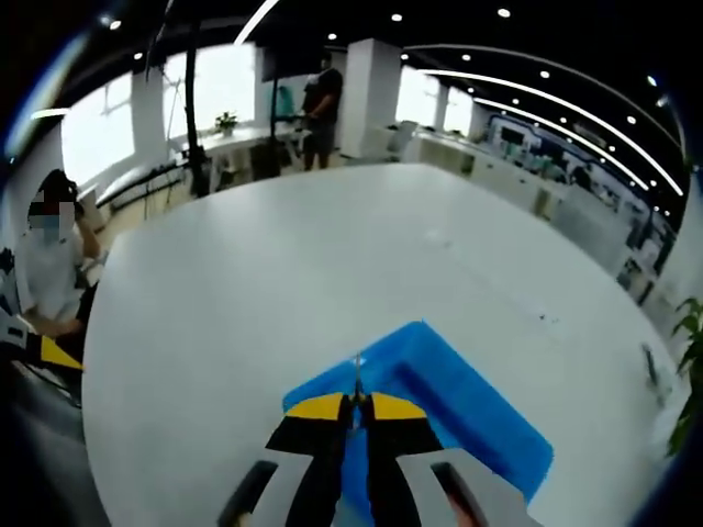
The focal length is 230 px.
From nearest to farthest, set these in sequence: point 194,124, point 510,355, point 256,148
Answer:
point 510,355 → point 194,124 → point 256,148

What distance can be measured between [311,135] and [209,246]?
76.89 inches

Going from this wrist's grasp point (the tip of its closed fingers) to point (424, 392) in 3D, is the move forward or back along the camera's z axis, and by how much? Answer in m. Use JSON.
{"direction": "forward", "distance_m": 0.052}

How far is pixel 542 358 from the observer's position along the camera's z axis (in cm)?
20.9

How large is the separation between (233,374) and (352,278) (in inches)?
7.01

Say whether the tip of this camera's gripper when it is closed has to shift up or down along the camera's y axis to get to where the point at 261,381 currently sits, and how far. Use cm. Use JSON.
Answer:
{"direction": "down", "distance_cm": 2.7}

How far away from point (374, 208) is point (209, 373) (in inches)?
16.14

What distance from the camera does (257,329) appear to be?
0.219m

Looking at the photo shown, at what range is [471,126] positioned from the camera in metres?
4.384

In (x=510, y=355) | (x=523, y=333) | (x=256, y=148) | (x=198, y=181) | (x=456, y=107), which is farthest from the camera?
(x=456, y=107)

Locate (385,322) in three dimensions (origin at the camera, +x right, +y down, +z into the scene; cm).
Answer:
(3.2, 4.4, 24.3)

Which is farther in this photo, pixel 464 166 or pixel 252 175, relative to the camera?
pixel 464 166

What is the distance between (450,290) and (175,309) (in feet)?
1.160

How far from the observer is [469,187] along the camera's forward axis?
0.716m

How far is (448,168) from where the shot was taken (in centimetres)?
289.4

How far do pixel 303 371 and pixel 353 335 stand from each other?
62mm

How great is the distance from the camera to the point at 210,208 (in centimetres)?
42.9

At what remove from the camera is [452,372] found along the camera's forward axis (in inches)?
6.18

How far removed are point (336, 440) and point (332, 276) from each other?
237mm

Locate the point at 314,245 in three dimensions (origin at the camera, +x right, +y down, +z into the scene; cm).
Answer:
(-5.9, -5.2, 33.9)

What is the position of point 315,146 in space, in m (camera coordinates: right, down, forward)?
(-0.364, -1.246, 1.898)

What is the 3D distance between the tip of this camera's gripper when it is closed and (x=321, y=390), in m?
0.029

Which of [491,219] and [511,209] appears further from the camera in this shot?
[511,209]

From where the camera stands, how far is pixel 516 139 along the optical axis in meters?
3.035

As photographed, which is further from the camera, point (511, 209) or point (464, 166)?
point (464, 166)

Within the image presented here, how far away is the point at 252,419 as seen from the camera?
0.151 metres

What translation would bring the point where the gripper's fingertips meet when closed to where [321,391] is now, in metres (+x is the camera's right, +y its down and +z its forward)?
(-0.026, 0.010, 0.012)
